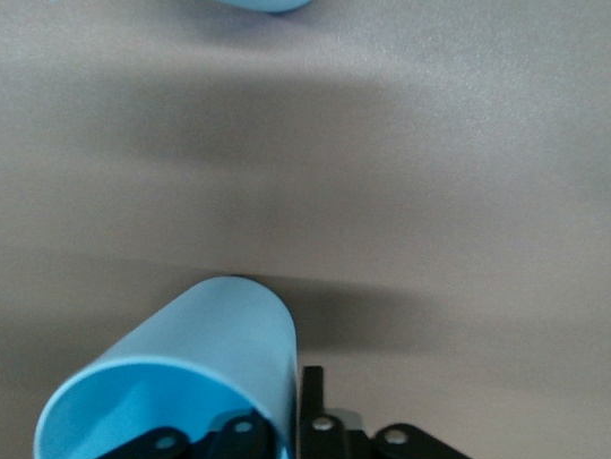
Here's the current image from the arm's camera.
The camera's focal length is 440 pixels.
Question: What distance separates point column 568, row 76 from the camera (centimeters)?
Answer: ~16.3 cm

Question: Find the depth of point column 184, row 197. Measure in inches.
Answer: ~7.6 in

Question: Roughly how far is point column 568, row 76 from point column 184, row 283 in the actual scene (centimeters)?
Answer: ~18.3 cm

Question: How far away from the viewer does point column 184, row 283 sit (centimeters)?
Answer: ~20.4 cm

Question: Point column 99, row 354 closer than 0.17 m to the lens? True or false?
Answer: false

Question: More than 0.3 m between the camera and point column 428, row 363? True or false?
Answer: false

